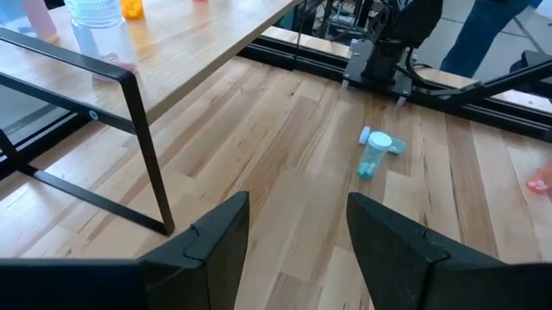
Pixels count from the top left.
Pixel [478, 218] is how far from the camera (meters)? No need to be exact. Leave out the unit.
0.34
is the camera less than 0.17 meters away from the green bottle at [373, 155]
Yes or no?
no
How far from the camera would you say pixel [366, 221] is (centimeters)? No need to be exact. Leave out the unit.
9
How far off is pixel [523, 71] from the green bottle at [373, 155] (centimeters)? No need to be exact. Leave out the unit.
31
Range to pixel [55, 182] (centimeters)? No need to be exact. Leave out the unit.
31
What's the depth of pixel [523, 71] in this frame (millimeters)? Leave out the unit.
431
